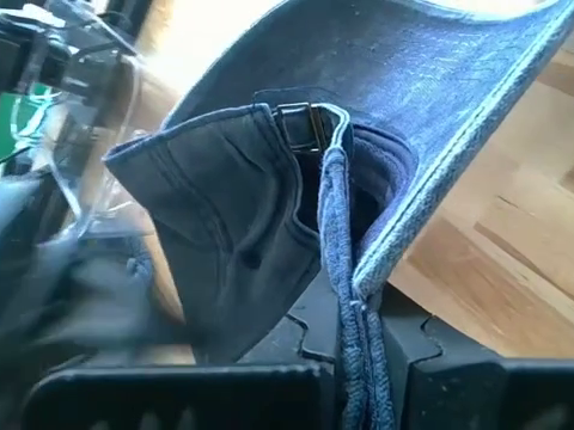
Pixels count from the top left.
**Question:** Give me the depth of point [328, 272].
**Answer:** 0.096m.

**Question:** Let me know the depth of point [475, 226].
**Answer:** 0.234m.

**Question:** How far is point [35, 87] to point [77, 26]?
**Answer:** 0.095m.

